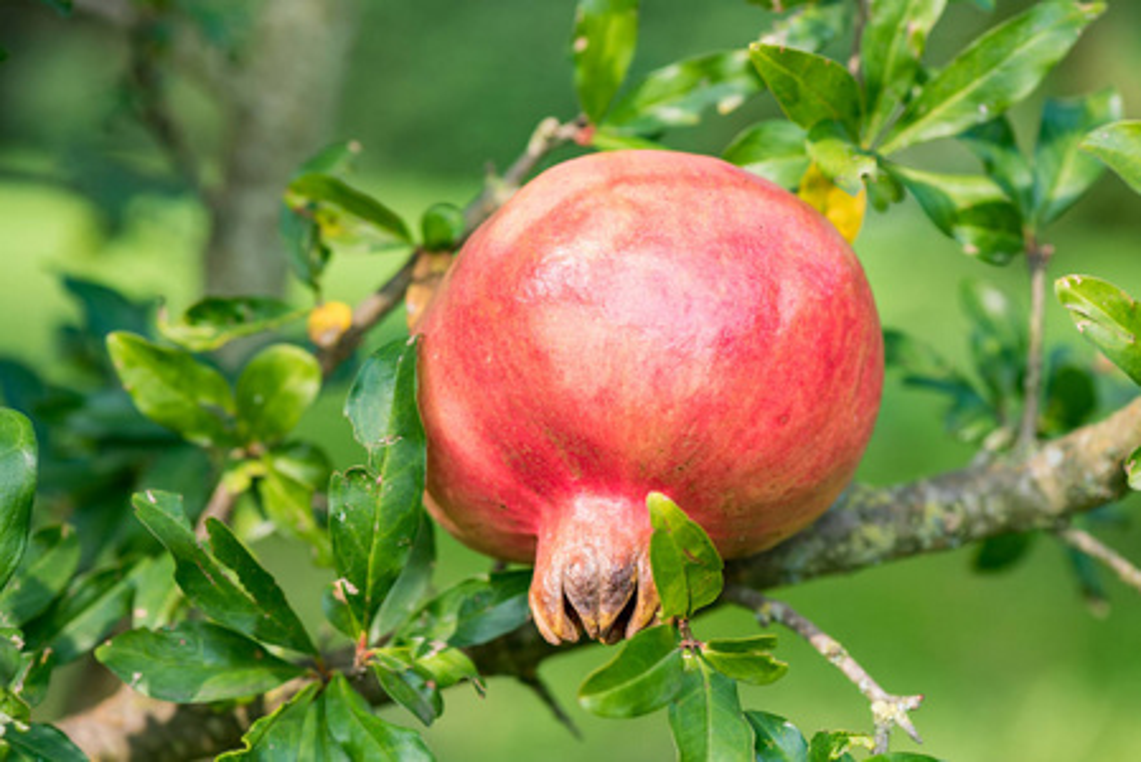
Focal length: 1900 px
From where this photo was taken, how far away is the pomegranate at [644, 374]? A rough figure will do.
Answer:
33 centimeters
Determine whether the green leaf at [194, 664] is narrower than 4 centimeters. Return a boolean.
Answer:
True
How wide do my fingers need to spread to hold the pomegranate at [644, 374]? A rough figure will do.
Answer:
9 centimeters
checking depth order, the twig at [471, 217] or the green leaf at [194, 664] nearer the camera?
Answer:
The green leaf
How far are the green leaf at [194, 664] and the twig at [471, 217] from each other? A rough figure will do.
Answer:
12 centimeters
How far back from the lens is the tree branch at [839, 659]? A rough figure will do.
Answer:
36 centimeters
